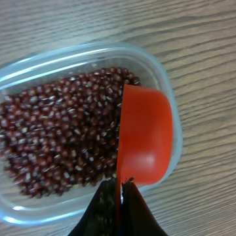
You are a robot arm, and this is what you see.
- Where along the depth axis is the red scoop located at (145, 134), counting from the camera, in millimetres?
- 114 millimetres
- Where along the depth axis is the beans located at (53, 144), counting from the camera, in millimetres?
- 178 millimetres
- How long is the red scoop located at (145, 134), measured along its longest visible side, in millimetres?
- 58 millimetres
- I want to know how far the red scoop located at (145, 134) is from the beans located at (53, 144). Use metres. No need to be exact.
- 0.10 metres
